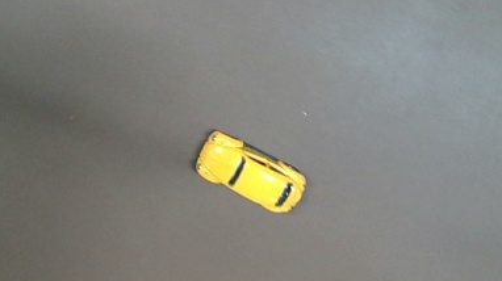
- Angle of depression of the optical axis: 78°
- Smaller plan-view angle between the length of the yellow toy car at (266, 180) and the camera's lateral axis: 27°
